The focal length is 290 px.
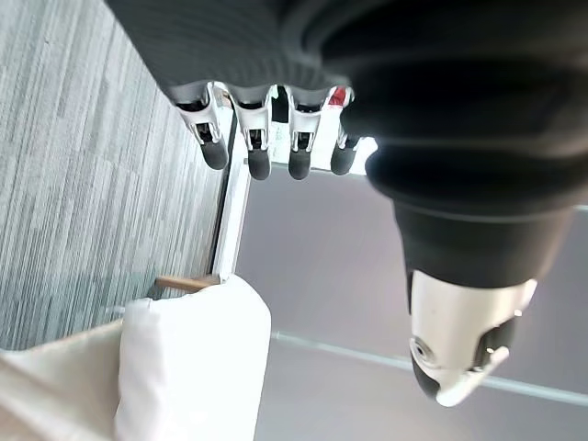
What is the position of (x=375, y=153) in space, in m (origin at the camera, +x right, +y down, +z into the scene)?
(0.022, -0.024, 0.084)

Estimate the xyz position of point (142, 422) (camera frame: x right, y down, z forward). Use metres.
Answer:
(-0.193, 0.229, 0.356)

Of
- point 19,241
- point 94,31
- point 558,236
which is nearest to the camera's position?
point 558,236

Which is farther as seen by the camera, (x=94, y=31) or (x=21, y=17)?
(x=94, y=31)

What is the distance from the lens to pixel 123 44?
83.1 centimetres

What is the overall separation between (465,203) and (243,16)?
2.60 inches

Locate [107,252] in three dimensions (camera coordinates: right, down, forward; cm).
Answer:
(-61.1, 4.9, 91.9)

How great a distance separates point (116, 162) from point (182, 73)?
38.67 inches

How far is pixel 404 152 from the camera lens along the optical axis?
7.6 cm

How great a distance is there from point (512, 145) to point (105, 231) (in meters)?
1.06

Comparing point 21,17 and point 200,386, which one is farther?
point 21,17

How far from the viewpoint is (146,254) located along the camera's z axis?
1.12m

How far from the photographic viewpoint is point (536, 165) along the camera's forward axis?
64 millimetres

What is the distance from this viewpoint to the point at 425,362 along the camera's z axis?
5.14 inches

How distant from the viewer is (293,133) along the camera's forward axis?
0.512ft

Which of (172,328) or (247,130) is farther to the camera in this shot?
(172,328)

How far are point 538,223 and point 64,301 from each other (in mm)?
1031

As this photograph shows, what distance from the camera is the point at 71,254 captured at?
31.29 inches

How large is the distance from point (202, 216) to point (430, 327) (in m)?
1.52

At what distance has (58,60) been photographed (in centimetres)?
66.3

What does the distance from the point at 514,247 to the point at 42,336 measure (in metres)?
1.02

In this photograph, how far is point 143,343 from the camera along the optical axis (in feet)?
1.45

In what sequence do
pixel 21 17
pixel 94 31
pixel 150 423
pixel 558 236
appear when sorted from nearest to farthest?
pixel 558 236, pixel 150 423, pixel 21 17, pixel 94 31
